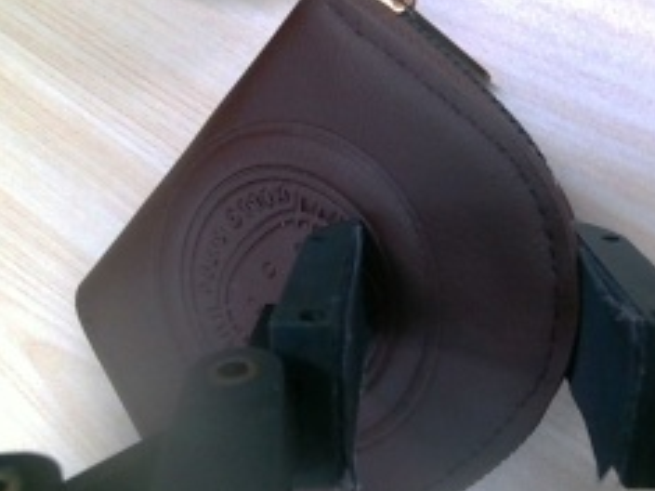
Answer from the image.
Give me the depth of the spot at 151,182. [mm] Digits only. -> 166
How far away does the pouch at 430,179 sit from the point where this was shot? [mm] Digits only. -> 90
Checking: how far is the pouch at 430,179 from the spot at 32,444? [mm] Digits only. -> 163
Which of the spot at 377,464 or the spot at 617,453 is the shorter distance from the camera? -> spot at 617,453
